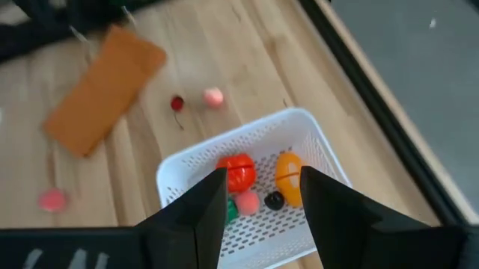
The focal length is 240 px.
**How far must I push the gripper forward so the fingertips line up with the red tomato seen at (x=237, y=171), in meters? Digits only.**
0.173

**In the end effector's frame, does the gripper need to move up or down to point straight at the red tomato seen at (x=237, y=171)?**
down

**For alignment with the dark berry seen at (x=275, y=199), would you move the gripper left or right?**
right

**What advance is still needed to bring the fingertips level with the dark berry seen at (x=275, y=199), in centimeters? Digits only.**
17.3

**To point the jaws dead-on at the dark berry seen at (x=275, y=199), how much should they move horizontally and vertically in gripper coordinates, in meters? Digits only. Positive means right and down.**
(0.029, 0.135)

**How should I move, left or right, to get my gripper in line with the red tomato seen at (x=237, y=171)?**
left

